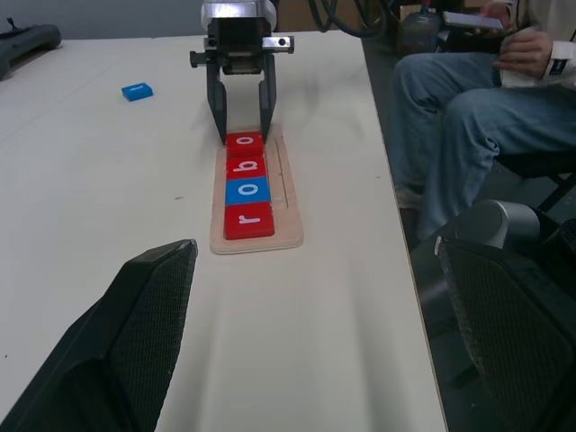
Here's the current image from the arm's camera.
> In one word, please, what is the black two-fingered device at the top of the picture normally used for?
Grasping
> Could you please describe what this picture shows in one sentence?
A robot gripper reaches down to a row of red and blue lettered blocks in a shallow wooden tray on a white table, while a person in jeans sits to the right.
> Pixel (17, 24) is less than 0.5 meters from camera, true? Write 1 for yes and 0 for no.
0
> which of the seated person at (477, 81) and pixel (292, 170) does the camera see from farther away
seated person at (477, 81)
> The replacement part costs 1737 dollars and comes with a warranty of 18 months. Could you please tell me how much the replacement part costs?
The replacement part costs 1737 dollars.
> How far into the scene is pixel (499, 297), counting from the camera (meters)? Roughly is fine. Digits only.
0.07
